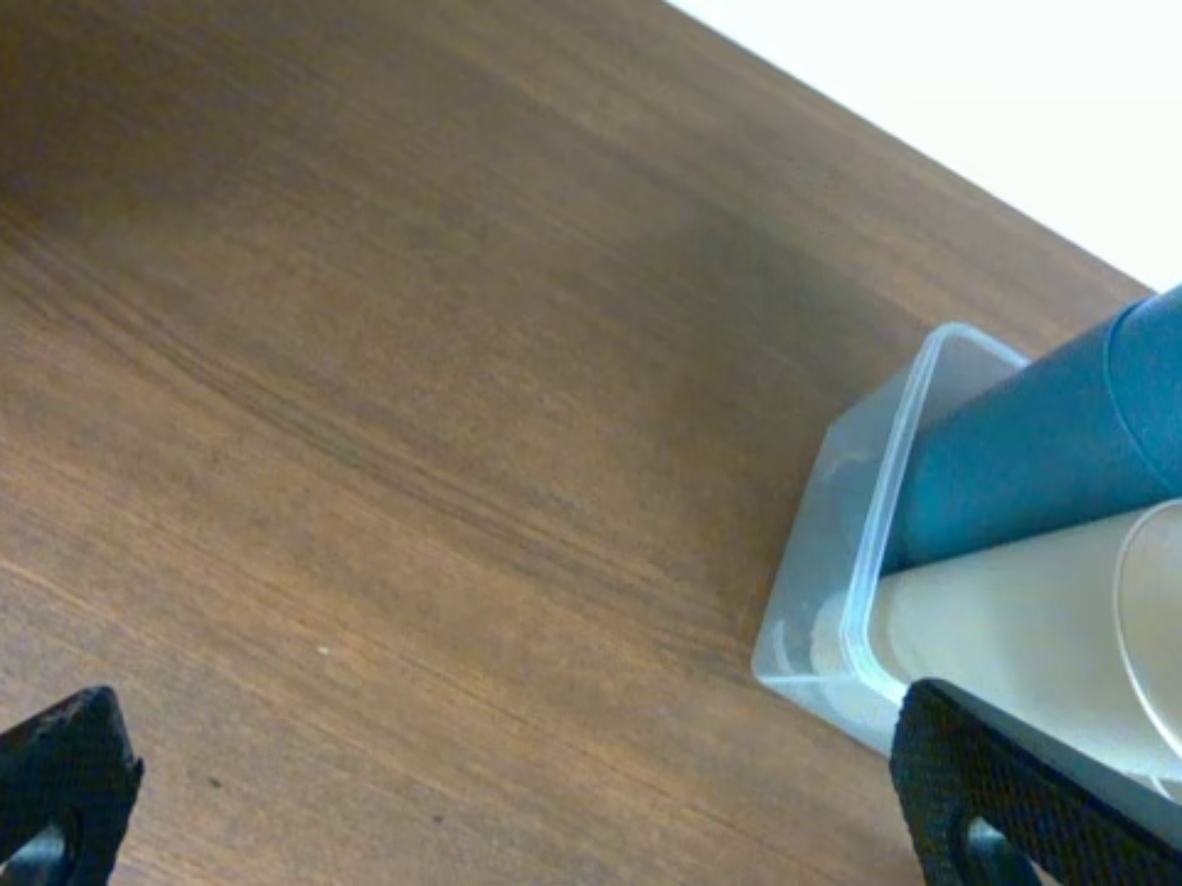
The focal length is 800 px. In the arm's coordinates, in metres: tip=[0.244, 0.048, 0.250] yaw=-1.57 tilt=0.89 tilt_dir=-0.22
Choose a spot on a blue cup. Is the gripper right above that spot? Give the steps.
Blue cup: at (1151, 417)
Where the gripper would land: (348, 763)
Gap right in the picture ≈ 0.242 m
Gap up in the picture ≈ 0.109 m
Picture right, in the arm's axes = (cos(yaw), sin(yaw)) = (cos(-1.57), sin(-1.57)) = (0.001, -1.000)
Picture up, in the arm's axes = (-sin(yaw), cos(yaw)) = (1.000, 0.001)
Move = gap right × picture right + gap up × picture up = 0.242 × (0.001, -1.000) + 0.109 × (1.000, 0.001) = (0.109, -0.242) m
Goal = tip + move = (0.244, 0.048) + (0.109, -0.242) = (0.353, -0.194) m
Distance to move = √(0.109² + (-0.242)²) = 0.265 m
Lined up (within 0.02 m)? 0.265 ≥ 0.02, so no
